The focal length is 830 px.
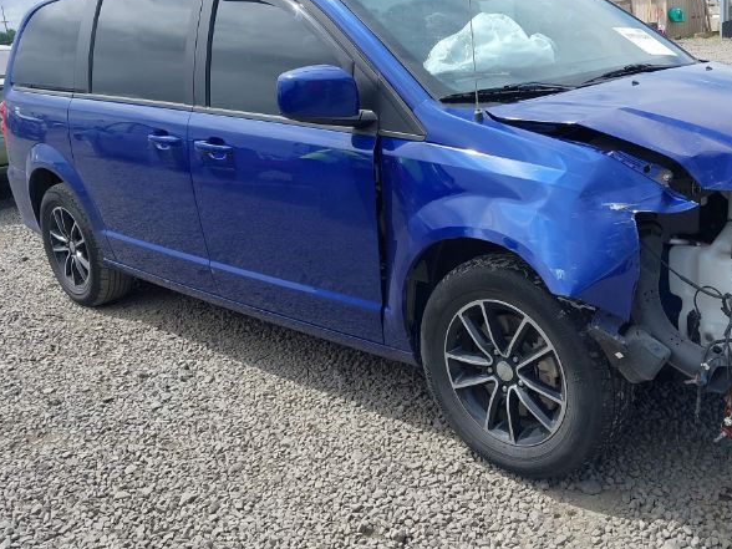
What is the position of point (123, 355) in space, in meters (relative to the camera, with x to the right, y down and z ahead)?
(-1.32, 0.44, 4.69)

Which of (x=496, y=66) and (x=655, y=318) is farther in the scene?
(x=496, y=66)

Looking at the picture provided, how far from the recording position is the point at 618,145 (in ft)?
8.65

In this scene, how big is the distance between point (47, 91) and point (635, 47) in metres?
3.47

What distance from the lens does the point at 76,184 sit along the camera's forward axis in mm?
4974

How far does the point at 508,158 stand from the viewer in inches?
109

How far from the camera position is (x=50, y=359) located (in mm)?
4762

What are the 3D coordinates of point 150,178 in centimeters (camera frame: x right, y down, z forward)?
(-109, -49, 429)

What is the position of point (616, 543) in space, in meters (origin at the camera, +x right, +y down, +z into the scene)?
(0.82, 0.87, 2.68)

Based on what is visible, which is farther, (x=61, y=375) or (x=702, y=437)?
(x=61, y=375)

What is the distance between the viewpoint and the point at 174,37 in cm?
411

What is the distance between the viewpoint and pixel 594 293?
2557 mm

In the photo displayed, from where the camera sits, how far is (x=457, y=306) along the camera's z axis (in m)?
3.03

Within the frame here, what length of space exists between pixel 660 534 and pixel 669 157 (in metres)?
1.23

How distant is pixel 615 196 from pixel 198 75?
2217 millimetres

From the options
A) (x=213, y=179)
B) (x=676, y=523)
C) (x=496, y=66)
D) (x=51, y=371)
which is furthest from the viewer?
(x=51, y=371)

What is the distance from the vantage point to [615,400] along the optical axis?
108 inches

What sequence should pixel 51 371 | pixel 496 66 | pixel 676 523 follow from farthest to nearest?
pixel 51 371, pixel 496 66, pixel 676 523

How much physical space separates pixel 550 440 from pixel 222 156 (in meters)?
1.91

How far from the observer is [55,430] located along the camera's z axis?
155 inches

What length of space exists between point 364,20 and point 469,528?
1.97 meters

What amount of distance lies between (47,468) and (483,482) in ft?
6.00

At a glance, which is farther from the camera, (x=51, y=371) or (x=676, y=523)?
(x=51, y=371)
